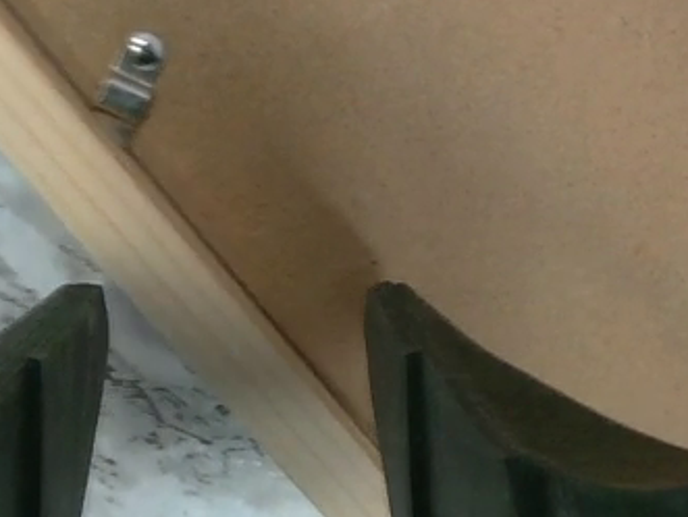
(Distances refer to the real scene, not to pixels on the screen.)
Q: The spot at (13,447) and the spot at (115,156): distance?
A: 60 millimetres
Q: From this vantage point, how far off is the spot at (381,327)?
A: 132 millimetres
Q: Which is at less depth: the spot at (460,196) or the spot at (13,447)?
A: the spot at (13,447)
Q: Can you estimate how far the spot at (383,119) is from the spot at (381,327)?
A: 40 millimetres
